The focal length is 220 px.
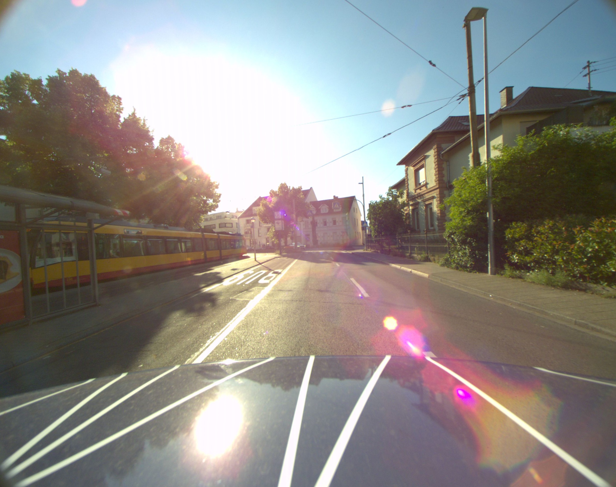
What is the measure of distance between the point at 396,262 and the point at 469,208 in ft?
22.7

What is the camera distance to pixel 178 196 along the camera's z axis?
2305 centimetres

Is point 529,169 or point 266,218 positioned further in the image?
point 266,218

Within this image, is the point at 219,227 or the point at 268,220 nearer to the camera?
the point at 268,220

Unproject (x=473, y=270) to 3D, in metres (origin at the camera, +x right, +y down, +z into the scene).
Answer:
(6.11, 0.99, 8.16)

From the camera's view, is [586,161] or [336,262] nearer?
[586,161]

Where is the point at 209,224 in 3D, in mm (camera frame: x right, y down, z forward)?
(-33573, -6653, 77732)

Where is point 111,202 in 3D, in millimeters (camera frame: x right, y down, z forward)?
(-14070, -2938, 16396)

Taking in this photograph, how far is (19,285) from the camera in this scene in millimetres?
4462

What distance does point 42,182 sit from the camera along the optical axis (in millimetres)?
13298

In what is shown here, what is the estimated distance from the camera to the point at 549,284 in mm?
5517

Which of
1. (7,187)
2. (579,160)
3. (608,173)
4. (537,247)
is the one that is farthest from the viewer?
(7,187)

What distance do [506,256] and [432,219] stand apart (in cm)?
1153

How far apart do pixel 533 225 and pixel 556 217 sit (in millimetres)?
1408

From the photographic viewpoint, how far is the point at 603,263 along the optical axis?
14.7ft

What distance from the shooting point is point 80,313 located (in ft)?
18.3

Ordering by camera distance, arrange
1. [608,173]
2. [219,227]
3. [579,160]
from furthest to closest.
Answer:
[219,227]
[579,160]
[608,173]

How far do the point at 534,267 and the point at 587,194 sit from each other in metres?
3.07

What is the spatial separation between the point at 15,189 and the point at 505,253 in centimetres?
2382

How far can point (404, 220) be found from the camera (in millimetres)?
24424

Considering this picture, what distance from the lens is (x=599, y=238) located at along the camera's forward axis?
460 centimetres

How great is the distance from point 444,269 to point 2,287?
13.0m

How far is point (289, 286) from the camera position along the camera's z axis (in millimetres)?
8416
